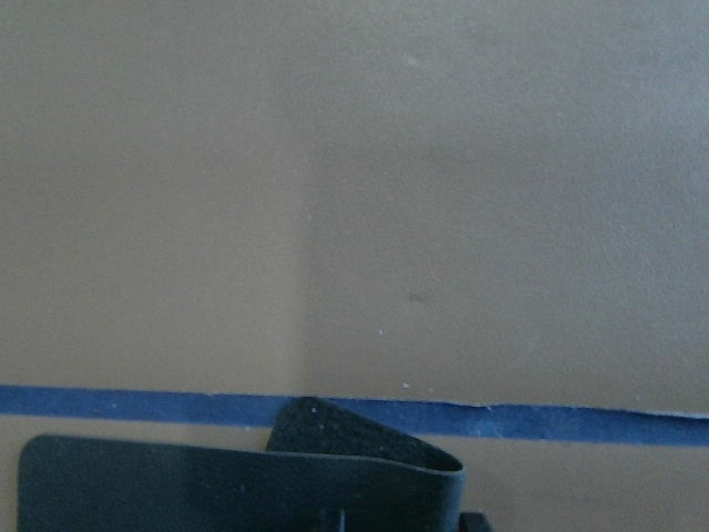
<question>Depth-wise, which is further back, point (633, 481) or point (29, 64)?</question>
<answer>Point (29, 64)</answer>
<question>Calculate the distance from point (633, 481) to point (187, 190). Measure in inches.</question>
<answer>About 6.3 in</answer>
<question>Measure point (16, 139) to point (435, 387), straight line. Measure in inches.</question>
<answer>About 6.5 in</answer>
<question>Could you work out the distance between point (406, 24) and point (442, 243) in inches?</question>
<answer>About 2.7 in</answer>
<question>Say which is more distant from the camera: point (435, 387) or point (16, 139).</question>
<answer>Point (16, 139)</answer>
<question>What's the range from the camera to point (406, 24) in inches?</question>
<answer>About 6.3 in</answer>
